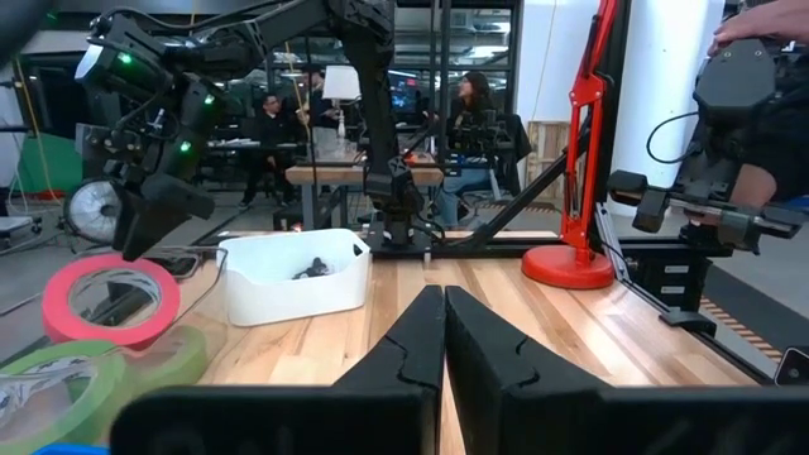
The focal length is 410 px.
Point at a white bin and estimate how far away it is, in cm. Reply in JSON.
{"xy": [271, 297], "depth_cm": 51.3}
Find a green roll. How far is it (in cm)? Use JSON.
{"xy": [77, 427], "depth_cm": 29.5}
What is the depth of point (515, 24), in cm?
446.8
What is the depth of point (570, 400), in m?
0.042
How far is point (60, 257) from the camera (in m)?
3.202
